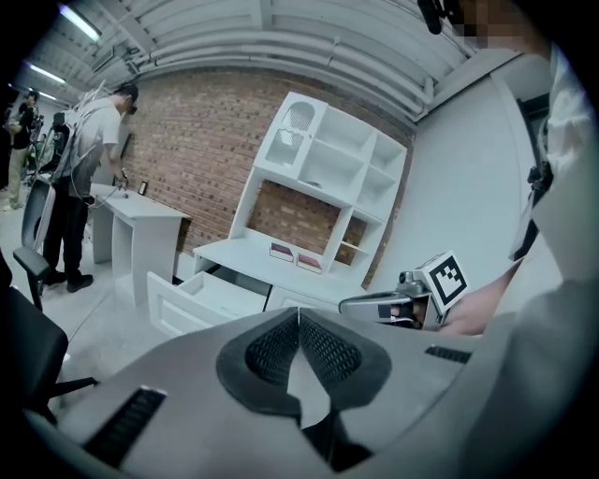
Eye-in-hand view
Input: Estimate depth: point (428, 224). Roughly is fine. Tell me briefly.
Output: Estimated at 36 in.
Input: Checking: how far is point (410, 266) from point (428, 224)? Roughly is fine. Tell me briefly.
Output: approx 14 in
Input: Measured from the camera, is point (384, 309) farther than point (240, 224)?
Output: no
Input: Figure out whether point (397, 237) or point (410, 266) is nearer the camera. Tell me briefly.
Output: Closer: point (410, 266)
